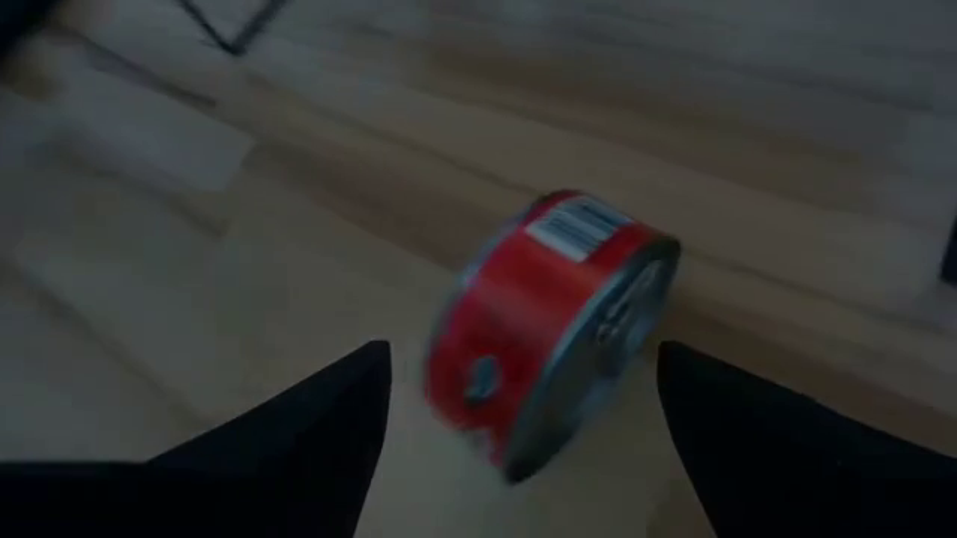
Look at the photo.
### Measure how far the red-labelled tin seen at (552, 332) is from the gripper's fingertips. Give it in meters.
0.008

